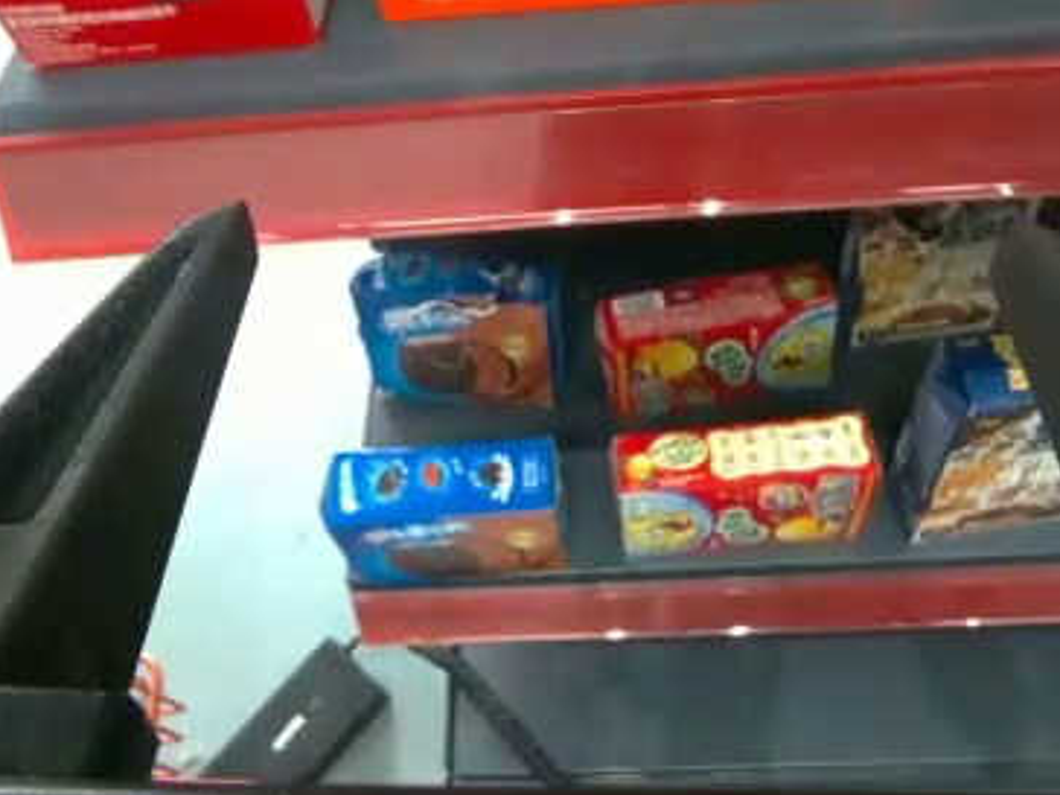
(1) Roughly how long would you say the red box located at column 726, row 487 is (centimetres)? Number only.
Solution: 14.1
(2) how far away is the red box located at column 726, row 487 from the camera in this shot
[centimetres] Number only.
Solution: 52.4
